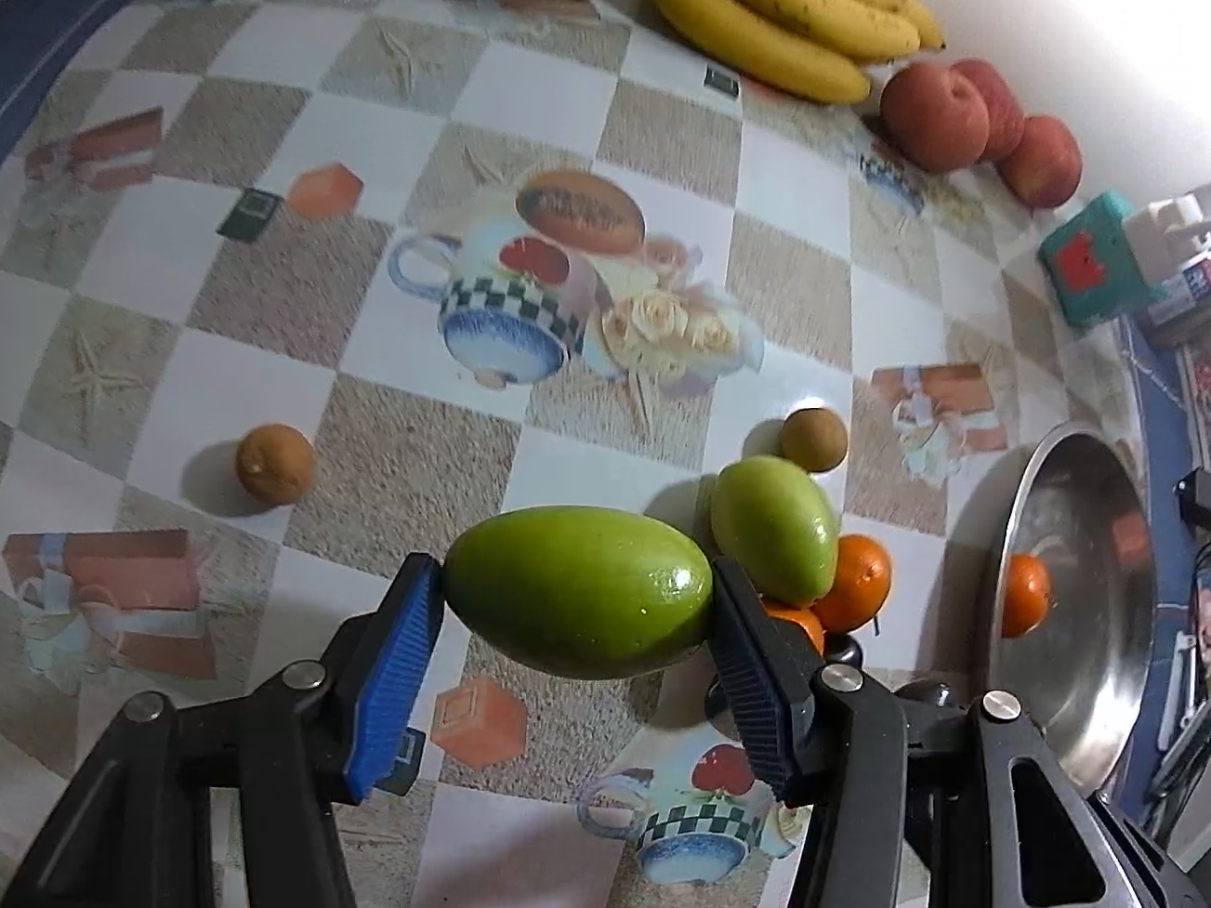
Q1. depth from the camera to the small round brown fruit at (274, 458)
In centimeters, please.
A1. About 15.3 cm.

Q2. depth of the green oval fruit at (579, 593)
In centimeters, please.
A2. About 10.4 cm.

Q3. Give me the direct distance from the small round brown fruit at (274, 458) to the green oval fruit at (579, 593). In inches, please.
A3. About 4.1 in.

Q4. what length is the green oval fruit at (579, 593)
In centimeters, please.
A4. About 5.5 cm.

